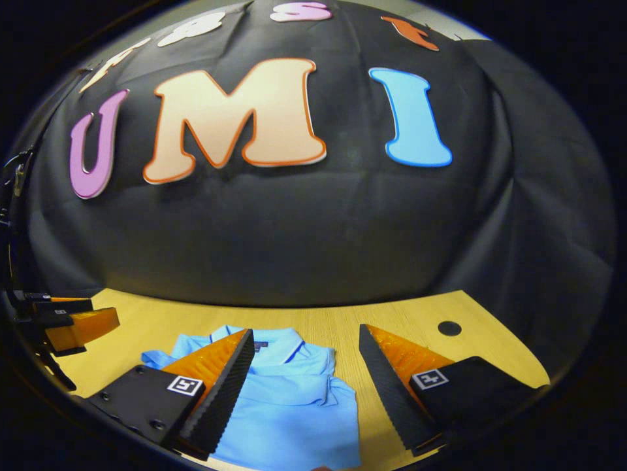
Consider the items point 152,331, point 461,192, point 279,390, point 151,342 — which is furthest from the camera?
point 461,192

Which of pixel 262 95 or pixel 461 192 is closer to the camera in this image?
pixel 262 95

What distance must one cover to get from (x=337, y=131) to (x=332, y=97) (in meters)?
0.09

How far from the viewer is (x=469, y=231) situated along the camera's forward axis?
0.44 meters

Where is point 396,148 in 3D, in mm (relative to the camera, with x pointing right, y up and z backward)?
(166, 195, -358)

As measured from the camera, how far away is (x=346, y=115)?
335 millimetres

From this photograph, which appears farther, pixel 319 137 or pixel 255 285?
pixel 255 285

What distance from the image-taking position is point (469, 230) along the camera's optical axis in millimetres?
440

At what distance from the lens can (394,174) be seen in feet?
1.21

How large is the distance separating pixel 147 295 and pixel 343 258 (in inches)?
19.96

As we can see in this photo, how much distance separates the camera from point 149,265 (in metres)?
0.37

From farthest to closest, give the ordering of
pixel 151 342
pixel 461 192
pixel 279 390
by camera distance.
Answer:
pixel 461 192 > pixel 151 342 > pixel 279 390

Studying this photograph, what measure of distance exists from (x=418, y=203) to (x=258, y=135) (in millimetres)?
342

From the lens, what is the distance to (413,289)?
1.499 ft

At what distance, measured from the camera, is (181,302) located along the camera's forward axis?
41.4 centimetres

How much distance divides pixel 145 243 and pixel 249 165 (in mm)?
302

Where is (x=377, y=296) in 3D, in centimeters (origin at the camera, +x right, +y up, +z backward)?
(14.8, -15.7, -44.5)

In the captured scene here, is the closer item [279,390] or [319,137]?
[279,390]

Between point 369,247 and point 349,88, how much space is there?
0.38m

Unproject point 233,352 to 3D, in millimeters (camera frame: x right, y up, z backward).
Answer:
(-46, -78, -98)

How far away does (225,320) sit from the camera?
0.37m

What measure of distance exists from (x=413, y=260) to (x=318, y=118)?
1.268 ft

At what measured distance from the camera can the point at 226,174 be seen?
1.067 ft
